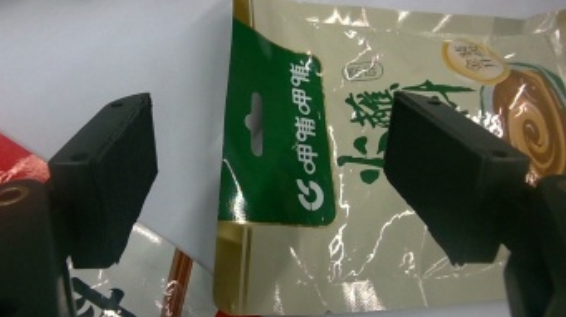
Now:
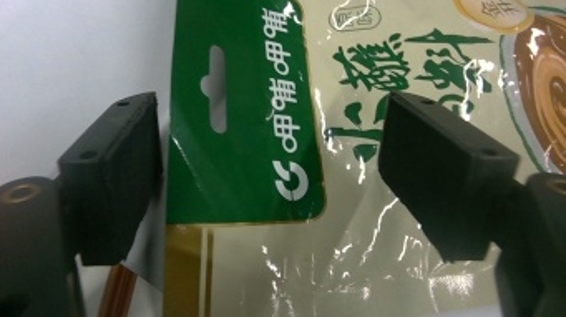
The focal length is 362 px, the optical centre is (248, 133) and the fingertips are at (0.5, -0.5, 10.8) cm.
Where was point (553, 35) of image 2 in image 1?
[526, 86]
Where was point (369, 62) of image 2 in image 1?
[373, 105]
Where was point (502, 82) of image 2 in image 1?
[482, 123]
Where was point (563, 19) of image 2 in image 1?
[535, 73]
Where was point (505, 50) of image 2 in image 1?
[484, 98]
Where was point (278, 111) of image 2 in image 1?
[301, 142]
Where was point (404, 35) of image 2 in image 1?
[401, 85]
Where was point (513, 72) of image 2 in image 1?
[491, 115]
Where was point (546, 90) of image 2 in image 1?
[520, 130]
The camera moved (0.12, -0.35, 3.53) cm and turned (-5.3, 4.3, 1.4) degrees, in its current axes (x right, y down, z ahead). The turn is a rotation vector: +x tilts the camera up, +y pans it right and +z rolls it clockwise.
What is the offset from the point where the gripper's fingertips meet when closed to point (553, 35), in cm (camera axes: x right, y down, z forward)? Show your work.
In image 1: (526, 86)
Lens distortion: small
Corrected for the turn = (526, 86) rotated by (5.3, -4.3, -1.4) degrees = (488, 49)
Disparity in x = 488 - 553 = -65 px
Pixels from centre = 488 - 248 = 240 px
Depth = (focal length * move right - pixels from centre * move ahead) / disparity = (362 * 0.12 - 240 * 3.53) / (-65) = (43.44 - 847.2) / (-65) = -803.76 / (-65) = 12.4 cm
Right of the camera ≈ 10.6 cm
Down from the camera ≈ -3.4 cm
From the fingertips = (right, down, depth) - fingertips = (10.6, -3.4, 12.4) - (0.5, -0.5, 10.8) = (10.1, -2.9, 1.6) cm
Would closing now pinch that exact spot? no
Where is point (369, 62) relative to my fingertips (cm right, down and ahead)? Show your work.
In image 1: (373, 105)
Lens distortion: small
Corrected for the turn = (373, 105) rotated by (5.3, -4.3, -1.4) degrees = (343, 69)
Disparity in x = 343 - 369 = -26 px
Pixels from centre = 343 - 248 = 95 px
Depth = (focal length * move right - pixels from centre * move ahead) / disparity = (362 * 0.12 - 95 * 3.53) / (-26) = (43.44 - 335.35) / (-26) = -291.91 / (-26) = 11.2 cm
Right of the camera = (x - centre x) * depth / focal length = (369 - 248) * 11.2 / 362 = 3.7 cm
Down from the camera = (y - centre y) * depth / focal length = (62 - 133) * 11.2 / 362 = -2.2 cm
From the fingertips = (right, down, depth) - fingertips = (3.7, -2.2, 11.2) - (0.5, -0.5, 10.8) = (3.2, -1.7, 0.4) cm
Would closing now pinch that exact spot? maybe
